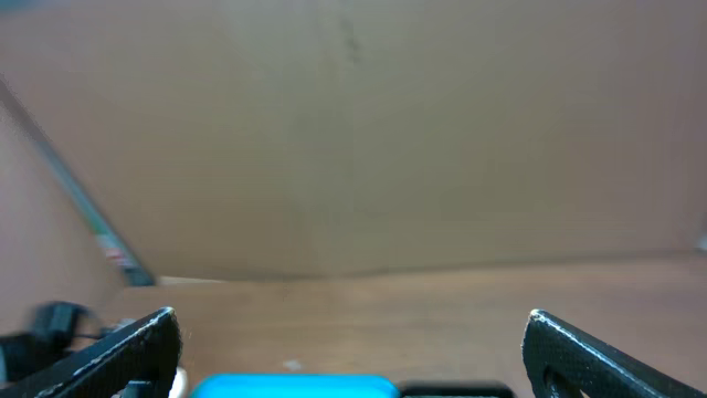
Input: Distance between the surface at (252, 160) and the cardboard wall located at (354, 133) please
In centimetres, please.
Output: 24 cm
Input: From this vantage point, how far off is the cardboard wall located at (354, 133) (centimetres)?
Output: 71 cm
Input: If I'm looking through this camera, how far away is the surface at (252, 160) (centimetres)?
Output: 79 cm
